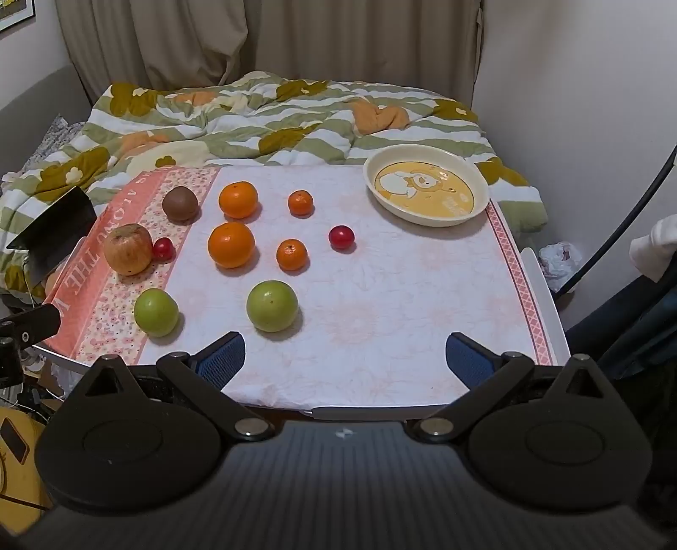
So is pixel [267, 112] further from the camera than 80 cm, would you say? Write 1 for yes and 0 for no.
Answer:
1
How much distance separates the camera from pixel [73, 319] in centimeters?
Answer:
30.1 cm.
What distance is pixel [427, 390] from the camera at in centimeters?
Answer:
28.5 cm.
